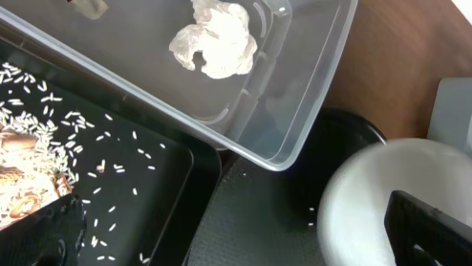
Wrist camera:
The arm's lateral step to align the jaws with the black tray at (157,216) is 7.4 cm left.
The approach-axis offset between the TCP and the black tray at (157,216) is 13.8 cm.
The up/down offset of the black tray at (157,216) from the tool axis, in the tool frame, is 15.1 cm down.
